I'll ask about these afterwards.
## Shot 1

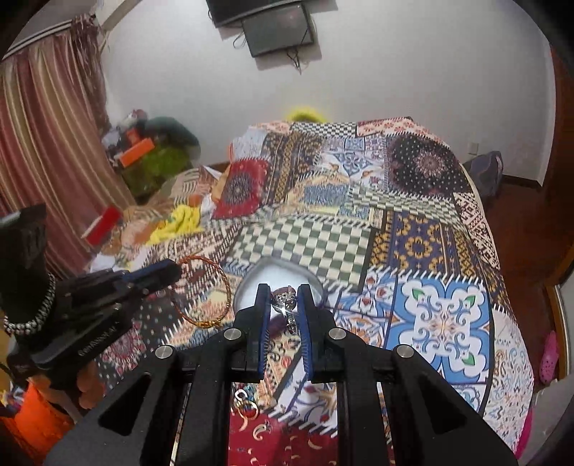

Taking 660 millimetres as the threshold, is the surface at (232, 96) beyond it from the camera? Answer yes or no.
yes
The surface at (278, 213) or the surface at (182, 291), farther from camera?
the surface at (278, 213)
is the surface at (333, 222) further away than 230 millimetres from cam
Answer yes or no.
yes
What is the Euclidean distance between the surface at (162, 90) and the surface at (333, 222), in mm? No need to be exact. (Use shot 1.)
approximately 1863 millimetres
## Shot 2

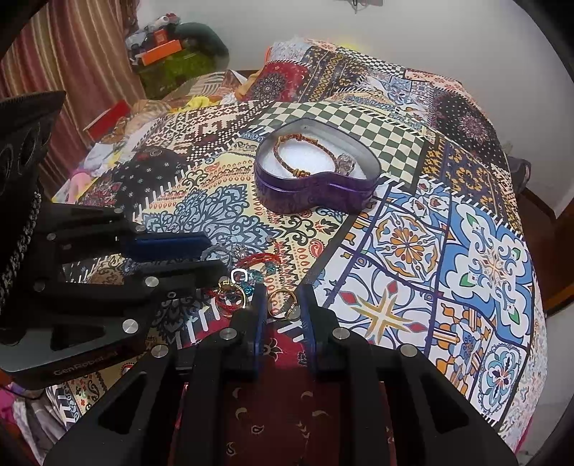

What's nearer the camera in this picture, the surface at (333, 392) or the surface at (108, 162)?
the surface at (333, 392)
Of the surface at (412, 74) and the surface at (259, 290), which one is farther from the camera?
the surface at (412, 74)
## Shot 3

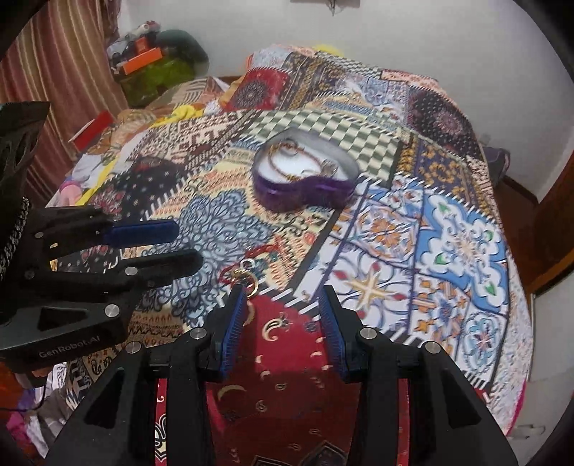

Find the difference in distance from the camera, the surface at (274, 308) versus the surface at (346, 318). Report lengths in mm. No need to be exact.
approximately 51 millimetres
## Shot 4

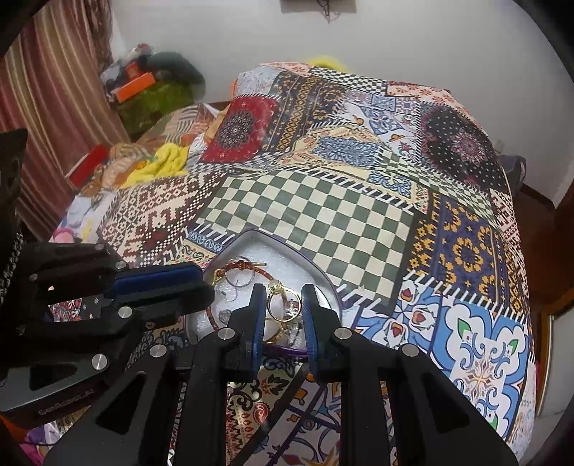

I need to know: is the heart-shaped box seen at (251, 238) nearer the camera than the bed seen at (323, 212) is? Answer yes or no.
yes
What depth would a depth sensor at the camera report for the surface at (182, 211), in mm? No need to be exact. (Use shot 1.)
approximately 703 millimetres
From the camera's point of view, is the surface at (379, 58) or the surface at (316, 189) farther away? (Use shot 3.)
the surface at (379, 58)
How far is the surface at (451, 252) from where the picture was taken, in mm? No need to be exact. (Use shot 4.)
approximately 170 millimetres
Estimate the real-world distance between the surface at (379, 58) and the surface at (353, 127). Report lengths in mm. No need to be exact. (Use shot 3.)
approximately 1229 millimetres
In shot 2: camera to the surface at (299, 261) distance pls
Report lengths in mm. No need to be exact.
approximately 141 millimetres
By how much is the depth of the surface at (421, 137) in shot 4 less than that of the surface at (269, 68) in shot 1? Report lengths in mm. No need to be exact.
715 millimetres
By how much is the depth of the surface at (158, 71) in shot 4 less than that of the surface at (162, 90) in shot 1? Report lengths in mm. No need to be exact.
324 millimetres
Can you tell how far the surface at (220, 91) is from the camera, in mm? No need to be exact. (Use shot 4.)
approximately 1347 millimetres
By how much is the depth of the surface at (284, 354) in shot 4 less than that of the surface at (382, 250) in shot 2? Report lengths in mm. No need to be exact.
31 millimetres
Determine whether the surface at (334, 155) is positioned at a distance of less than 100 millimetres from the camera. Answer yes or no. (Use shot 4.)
no
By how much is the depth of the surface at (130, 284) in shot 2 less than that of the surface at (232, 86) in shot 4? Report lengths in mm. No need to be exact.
470 millimetres
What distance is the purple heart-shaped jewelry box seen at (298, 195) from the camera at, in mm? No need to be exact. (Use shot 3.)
approximately 188 millimetres
